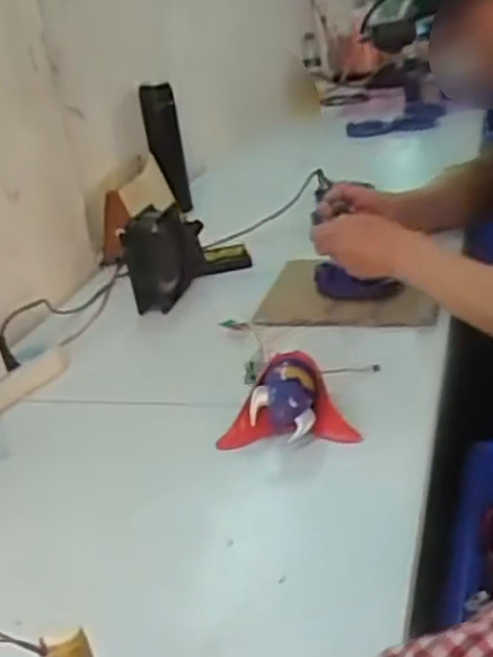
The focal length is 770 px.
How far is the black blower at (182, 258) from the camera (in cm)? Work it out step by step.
Edges: (137, 310), (247, 250)
Physical size ≈ 17.9 cm
Size in pixels = √((247 - 137)² + (310 - 250)²) = 125 px
Depth = focal length · physical size / size in pixels = 770 · 17.9 / 125 = 110.3 cm
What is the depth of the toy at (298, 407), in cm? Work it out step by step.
Edges: (216, 446), (363, 438)
Physical size ≈ 14.2 cm
Size in pixels = √((363 - 216)² + (446 - 438)²) = 147 px
Depth = focal length · physical size / size in pixels = 770 · 14.2 / 147 = 74.4 cm
